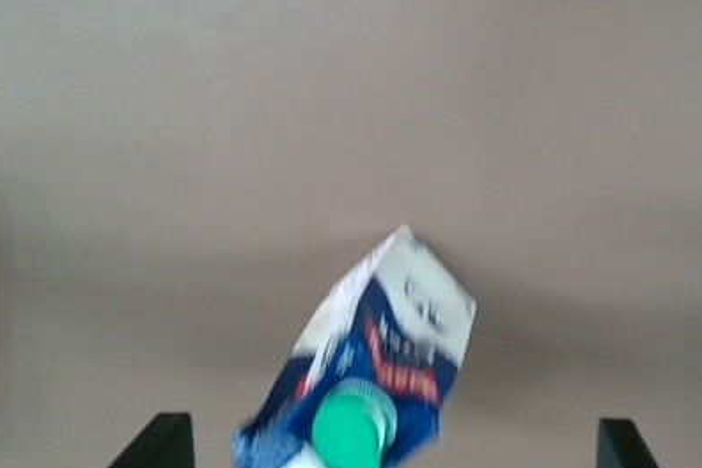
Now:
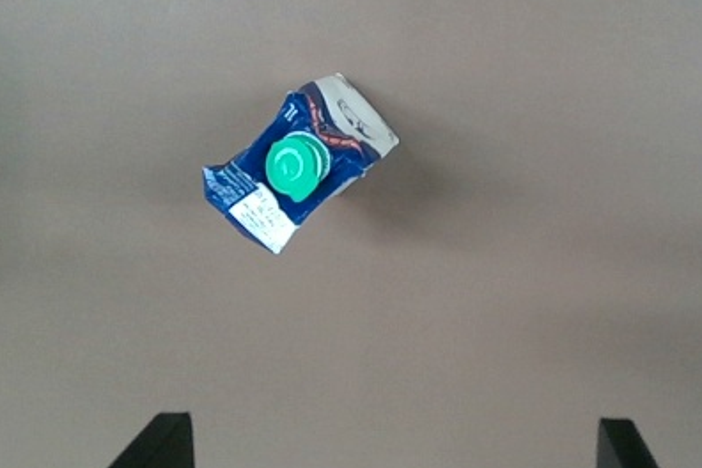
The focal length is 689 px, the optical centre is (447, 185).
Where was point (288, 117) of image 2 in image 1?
[342, 364]
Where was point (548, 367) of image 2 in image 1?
out of view
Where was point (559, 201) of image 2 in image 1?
[676, 379]
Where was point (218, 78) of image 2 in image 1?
[266, 232]
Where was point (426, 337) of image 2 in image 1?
out of view
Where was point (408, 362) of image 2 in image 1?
out of view
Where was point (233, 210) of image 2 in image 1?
out of view
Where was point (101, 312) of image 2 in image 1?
out of view
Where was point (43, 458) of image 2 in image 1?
out of view
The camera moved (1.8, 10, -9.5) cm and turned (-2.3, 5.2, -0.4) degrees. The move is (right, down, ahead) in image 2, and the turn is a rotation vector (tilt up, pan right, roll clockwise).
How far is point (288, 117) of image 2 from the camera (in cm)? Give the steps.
In image 1: (342, 364)
Lens distortion: small
With the camera's turn undone = (342, 364) rotated by (2.3, -5.2, 0.4) degrees = (277, 337)
Shift in y = 337 − 117 = 220 px
Pixels from centre = 337 − 185 = 152 px
Depth = (focal length × move down − pixels from centre × move ahead) ÷ shift = (689 × 10 − 152 × (-9.5)) ÷ 220 = (6890 − (-1444)) ÷ 220 = 8334 ÷ 220 = 37.9 cm
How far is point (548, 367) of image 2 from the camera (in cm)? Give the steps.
In image 1: out of view, so can't triangulate
Depth ≈ 60.5 cm
